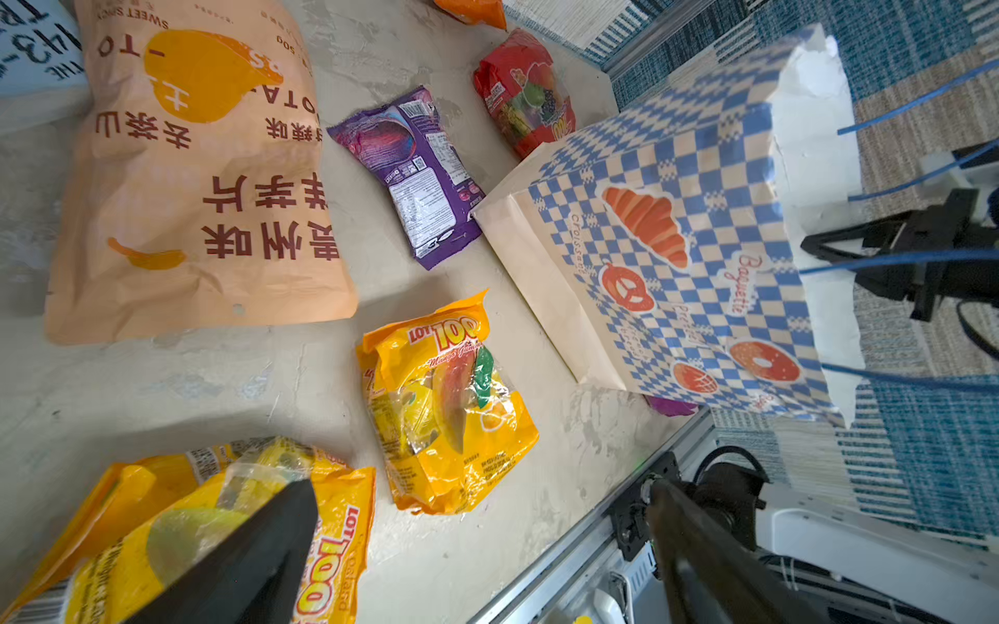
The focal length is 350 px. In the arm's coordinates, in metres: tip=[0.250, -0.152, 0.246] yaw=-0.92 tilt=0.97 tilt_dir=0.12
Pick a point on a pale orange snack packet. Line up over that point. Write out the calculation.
Pale orange snack packet: at (195, 237)
Spot straight below the gripper: (307, 458)
Offset right in the picture ≈ -0.087 m
Offset up in the picture ≈ 0.130 m
Picture right, in the arm's axes = (cos(yaw), sin(yaw)) = (cos(-0.92), sin(-0.92)) = (0.606, -0.796)
Picture up, in the arm's axes = (-sin(yaw), cos(yaw)) = (0.796, 0.606)
Move = offset right * picture right + offset up * picture up = -0.087 * (0.606, -0.796) + 0.130 * (0.796, 0.606) = (0.051, 0.148) m
Goal = tip + move = (0.250, -0.152) + (0.051, 0.148) = (0.301, -0.004) m
Distance to move = sqrt(0.051^2 + 0.148^2) = 0.157 m
Lined up to begin with (within 0.02 m)? 0.157 >= 0.02, so no
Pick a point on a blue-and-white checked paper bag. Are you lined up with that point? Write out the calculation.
Blue-and-white checked paper bag: at (647, 226)
Spot straight below the gripper: (307, 458)
Offset right in the picture ≈ 0.181 m
Offset up in the picture ≈ 0.153 m
Picture right, in the arm's axes = (cos(yaw), sin(yaw)) = (cos(-0.92), sin(-0.92)) = (0.606, -0.796)
Picture up, in the arm's axes = (-sin(yaw), cos(yaw)) = (0.796, 0.606)
Move = offset right * picture right + offset up * picture up = 0.181 * (0.606, -0.796) + 0.153 * (0.796, 0.606) = (0.231, -0.051) m
Goal = tip + move = (0.250, -0.152) + (0.231, -0.051) = (0.481, -0.203) m
Distance to move = sqrt(0.231^2 + (-0.051)^2) = 0.237 m
Lined up (within 0.02 m)? 0.237 >= 0.02, so no
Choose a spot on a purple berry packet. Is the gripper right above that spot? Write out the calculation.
Purple berry packet: at (393, 137)
Spot straight below the gripper: (307, 458)
Offset right in the picture ≈ 0.041 m
Offset up in the picture ≈ 0.277 m
Picture right, in the arm's axes = (cos(yaw), sin(yaw)) = (cos(-0.92), sin(-0.92)) = (0.606, -0.796)
Picture up, in the arm's axes = (-sin(yaw), cos(yaw)) = (0.796, 0.606)
Move = offset right * picture right + offset up * picture up = 0.041 * (0.606, -0.796) + 0.277 * (0.796, 0.606) = (0.245, 0.135) m
Goal = tip + move = (0.250, -0.152) + (0.245, 0.135) = (0.495, -0.017) m
Distance to move = sqrt(0.245^2 + 0.135^2) = 0.280 m
Lined up (within 0.02 m)? 0.280 >= 0.02, so no
